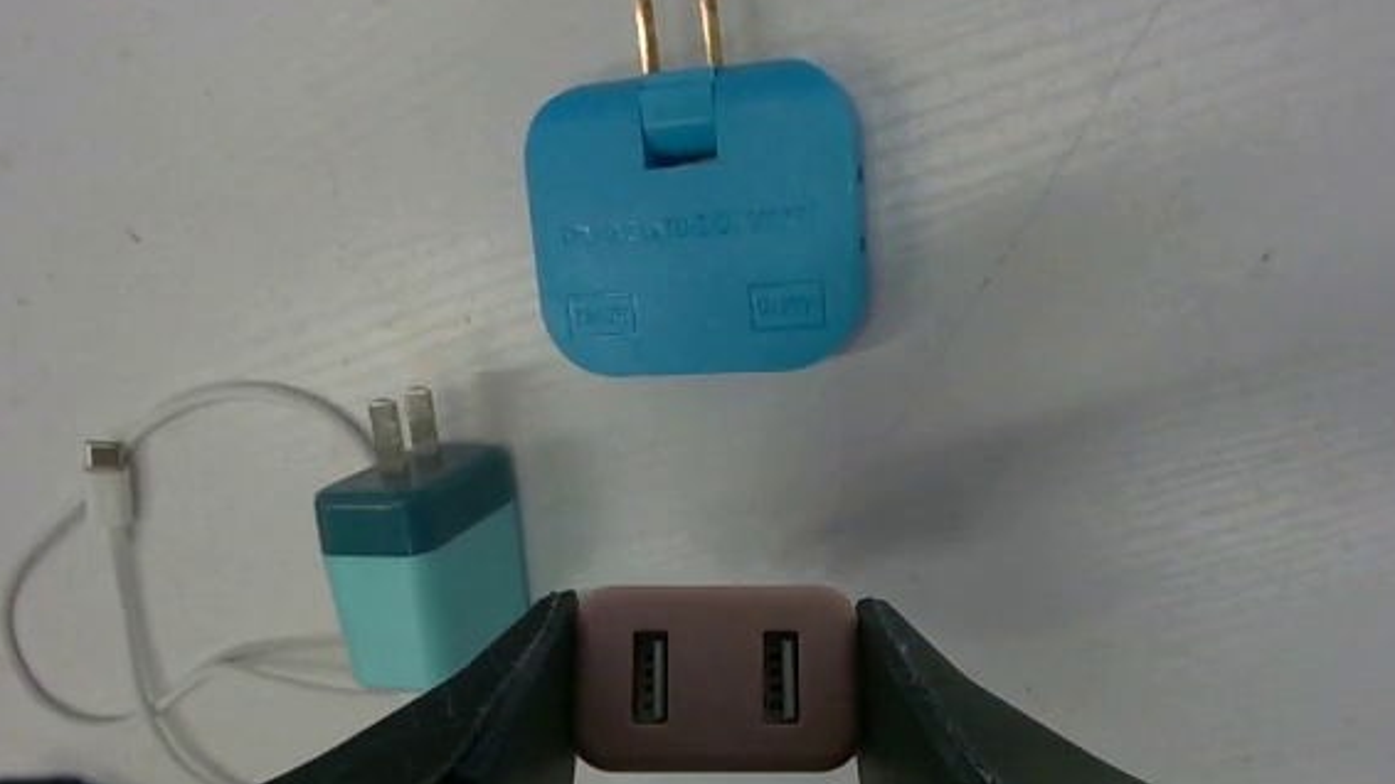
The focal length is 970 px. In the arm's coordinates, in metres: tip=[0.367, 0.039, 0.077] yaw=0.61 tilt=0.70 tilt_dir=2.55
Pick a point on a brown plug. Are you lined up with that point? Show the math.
Brown plug: at (715, 684)
Spot straight below the gripper: (718, 622)
Error right in the picture ≈ 0.005 m
Error up in the picture ≈ -0.001 m
Picture right, in the arm's axes = (cos(yaw), sin(yaw)) = (cos(0.61), sin(0.61)) = (0.820, 0.573)
Picture up, in the arm's axes = (-sin(yaw), cos(yaw)) = (-0.573, 0.820)
Move = error right × picture right + error up × picture up = 0.005 × (0.820, 0.573) + (-0.001) × (-0.573, 0.820) = (0.005, 0.002) m
New position = tip + move = (0.367, 0.039) + (0.005, 0.002) = (0.372, 0.041) m
Length of the move = √(0.005² + 0.002²) = 0.005 m
Lined up (within 0.02 m)? 0.005 < 0.02, so yes
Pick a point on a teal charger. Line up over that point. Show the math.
Teal charger: at (427, 553)
Spot straight below the gripper: (718, 622)
Error right in the picture ≈ -0.069 m
Error up in the picture ≈ -0.002 m
Picture right, in the arm's axes = (cos(yaw), sin(yaw)) = (cos(0.61), sin(0.61)) = (0.820, 0.573)
Picture up, in the arm's axes = (-sin(yaw), cos(yaw)) = (-0.573, 0.820)
Move = error right × picture right + error up × picture up = -0.069 × (0.820, 0.573) + (-0.002) × (-0.573, 0.820) = (-0.055, -0.041) m
New position = tip + move = (0.367, 0.039) + (-0.055, -0.041) = (0.312, -0.002) m
Length of the move = √((-0.055)² + (-0.041)²) = 0.069 m
Lined up to begin with (within 0.02 m)? 0.069 ≥ 0.02, so no
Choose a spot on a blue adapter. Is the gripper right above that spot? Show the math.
Blue adapter: at (696, 210)
Spot straight below the gripper: (718, 622)
Error right in the picture ≈ -0.019 m
Error up in the picture ≈ 0.064 m
Picture right, in the arm's axes = (cos(yaw), sin(yaw)) = (cos(0.61), sin(0.61)) = (0.820, 0.573)
Picture up, in the arm's axes = (-sin(yaw), cos(yaw)) = (-0.573, 0.820)
Move = error right × picture right + error up × picture up = -0.019 × (0.820, 0.573) + 0.064 × (-0.573, 0.820) = (-0.052, 0.042) m
New position = tip + move = (0.367, 0.039) + (-0.052, 0.042) = (0.315, 0.081) m
Length of the move = √((-0.052)² + 0.042²) = 0.067 m
Lined up (within 0.02 m)? 0.067 ≥ 0.02, so no
